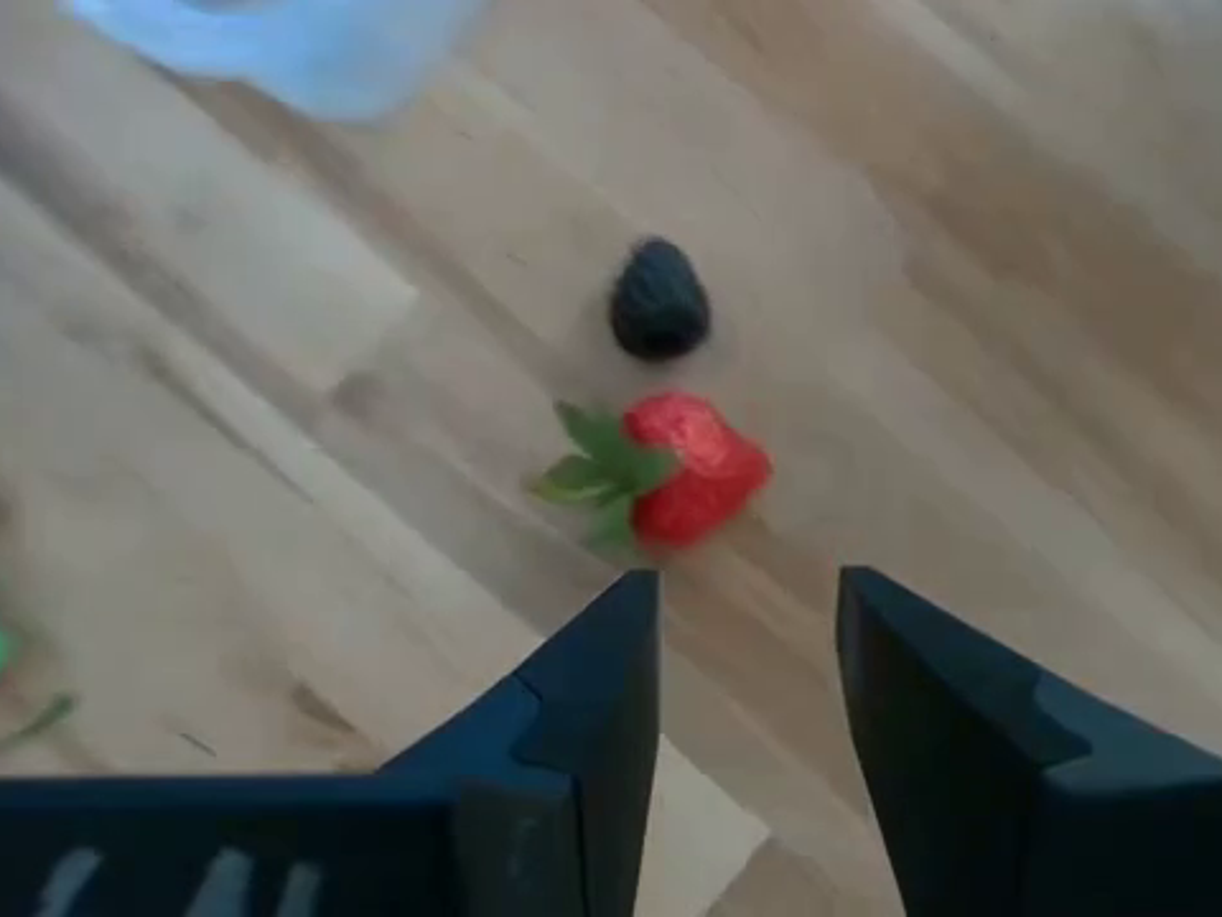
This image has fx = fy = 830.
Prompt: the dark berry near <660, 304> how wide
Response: 21mm

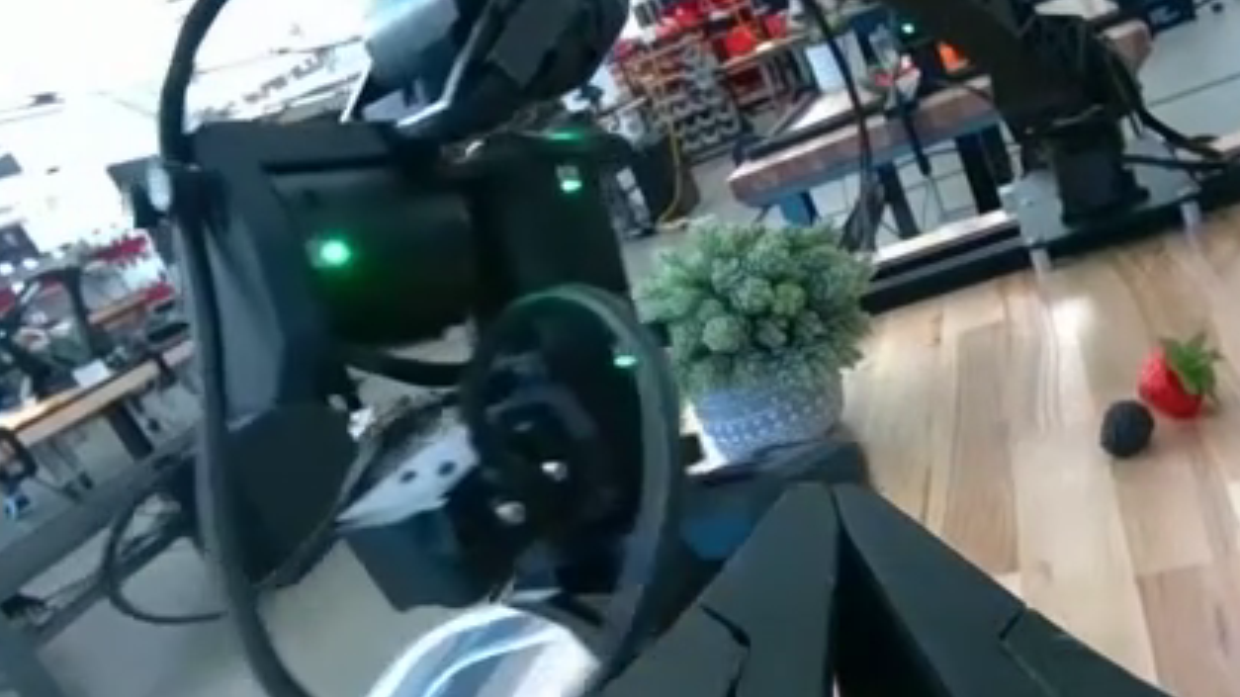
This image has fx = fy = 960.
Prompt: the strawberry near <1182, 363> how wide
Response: 34mm

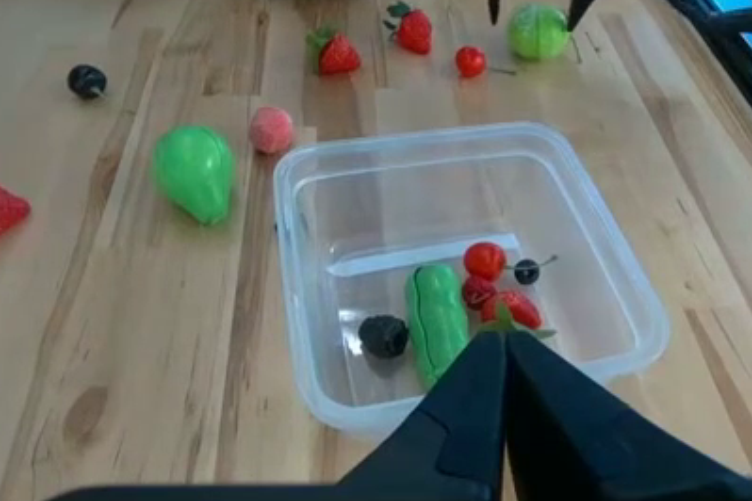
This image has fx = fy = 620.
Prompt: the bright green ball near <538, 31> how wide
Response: 50mm

